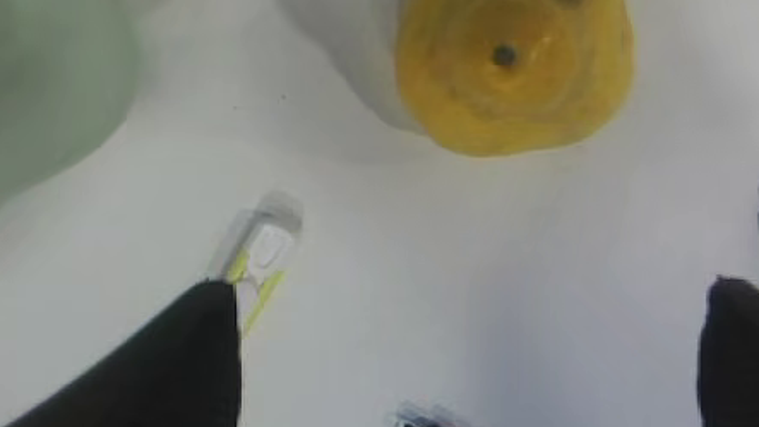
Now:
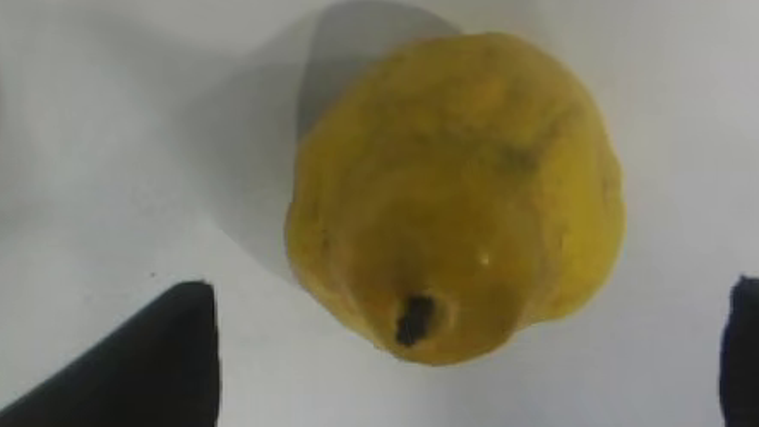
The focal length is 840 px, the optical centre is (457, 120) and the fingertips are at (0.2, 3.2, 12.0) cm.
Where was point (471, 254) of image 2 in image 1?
[539, 32]
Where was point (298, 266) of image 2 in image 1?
[407, 75]
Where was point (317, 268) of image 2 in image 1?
[423, 66]
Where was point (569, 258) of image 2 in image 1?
[595, 75]
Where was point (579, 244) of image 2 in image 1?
[603, 68]
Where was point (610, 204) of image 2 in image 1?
[625, 55]
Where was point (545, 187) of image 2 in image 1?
[584, 17]
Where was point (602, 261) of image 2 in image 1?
[616, 92]
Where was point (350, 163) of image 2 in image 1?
out of view
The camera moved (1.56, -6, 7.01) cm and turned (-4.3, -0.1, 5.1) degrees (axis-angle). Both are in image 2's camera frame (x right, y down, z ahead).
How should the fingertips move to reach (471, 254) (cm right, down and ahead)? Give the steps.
Same point in image 1: (539, 32)
Lens distortion: small
Corrected for the turn = (539, 32) rotated by (4.3, 0.1, -5.1) degrees = (530, -39)
Shift in y = -39 − 254 = -293 px
Pixels from centre = -39 − 120 = -159 px
Depth = (focal length × move down − pixels from centre × move ahead) ÷ shift = (840 × (-6) − (-159) × 7.01) ÷ (-293) = (-5040 − (-1114.59)) ÷ (-293) = -3925.41 ÷ (-293) = 13.4 cm
Right of the camera = (x − centre x) × depth ÷ focal length = (471 − 457) × 13.4 ÷ 840 = 0.2 cm
Down from the camera = (y − centre y) × depth ÷ focal length = (254 − 120) × 13.4 ÷ 840 = 2.1 cm
From the fingertips = (right, down, depth) − fingertips = (0.2, 2.1, 13.4) − (0.2, 3.2, 12.0) = (0.0, -1.1, 1.4) cm
Between the fingers? no
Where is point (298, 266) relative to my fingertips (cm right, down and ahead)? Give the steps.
Same point in image 1: (407, 75)
Lens distortion: small
Corrected for the turn = (407, 75) rotated by (4.3, 0.1, -5.1) degrees = (401, 16)
Shift in y = 16 − 266 = -250 px
Pixels from centre = 16 − 120 = -104 px
Depth = (focal length × move down − pixels from centre × move ahead) ÷ shift = (840 × (-6) − (-104) × 7.01) ÷ (-250) = (-5040 − (-729.04)) ÷ (-250) = -4310.96 ÷ (-250) = 17.2 cm
Right of the camera = (x − centre x) × depth ÷ focal length = (298 − 457) × 17.2 ÷ 840 = -3.3 cm
Down from the camera = (y − centre y) × depth ÷ focal length = (266 − 120) × 17.2 ÷ 840 = 3.0 cm
From the fingertips = (right, down, depth) − fingertips = (-3.3, 3.0, 17.2) − (0.2, 3.2, 12.0) = (-3.5, -0.2, 5.2) cm
Between the fingers? no
